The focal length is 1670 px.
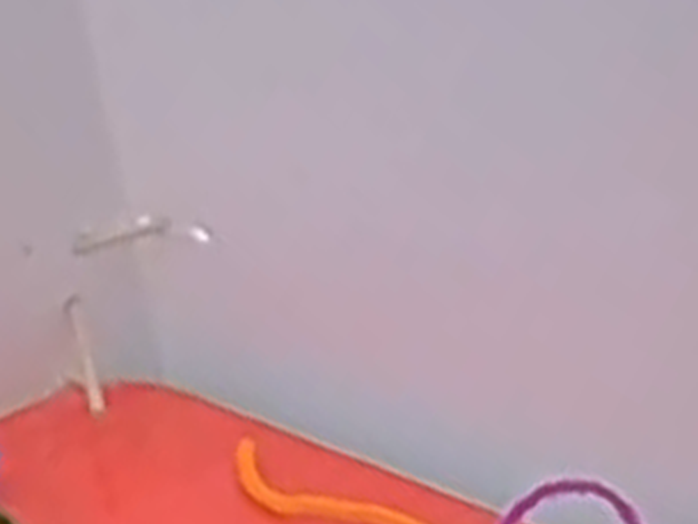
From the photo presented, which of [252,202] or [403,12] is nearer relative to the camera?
[403,12]

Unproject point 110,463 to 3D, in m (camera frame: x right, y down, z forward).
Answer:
(-0.114, 0.096, 0.793)

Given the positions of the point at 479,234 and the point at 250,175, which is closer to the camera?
the point at 479,234

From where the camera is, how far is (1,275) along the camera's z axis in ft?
2.652

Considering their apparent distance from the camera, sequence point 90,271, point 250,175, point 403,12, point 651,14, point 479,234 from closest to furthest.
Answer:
point 651,14 < point 403,12 < point 479,234 < point 250,175 < point 90,271

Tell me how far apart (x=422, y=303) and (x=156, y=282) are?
6.41 inches

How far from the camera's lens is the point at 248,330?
2.731 ft

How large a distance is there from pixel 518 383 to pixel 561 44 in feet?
0.769

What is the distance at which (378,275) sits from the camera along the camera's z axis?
0.752 meters

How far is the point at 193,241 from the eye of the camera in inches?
33.06

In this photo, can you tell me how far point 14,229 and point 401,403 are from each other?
0.670 feet

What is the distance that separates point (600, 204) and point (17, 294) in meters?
0.327

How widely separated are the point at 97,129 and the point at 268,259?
0.350ft

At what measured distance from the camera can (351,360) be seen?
0.808 metres

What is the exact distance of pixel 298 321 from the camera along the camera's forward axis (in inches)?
31.88

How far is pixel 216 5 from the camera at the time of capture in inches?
27.47

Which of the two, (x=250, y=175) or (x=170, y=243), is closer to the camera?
(x=250, y=175)

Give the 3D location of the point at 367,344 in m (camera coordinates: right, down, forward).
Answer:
(0.009, 0.039, 0.793)

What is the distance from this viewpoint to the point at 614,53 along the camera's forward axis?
0.533 m

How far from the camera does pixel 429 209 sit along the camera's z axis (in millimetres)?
695

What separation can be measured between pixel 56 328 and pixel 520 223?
0.281 m

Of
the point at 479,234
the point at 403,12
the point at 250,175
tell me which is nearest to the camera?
the point at 403,12

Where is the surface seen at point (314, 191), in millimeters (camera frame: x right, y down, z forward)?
(-15, -31, 736)
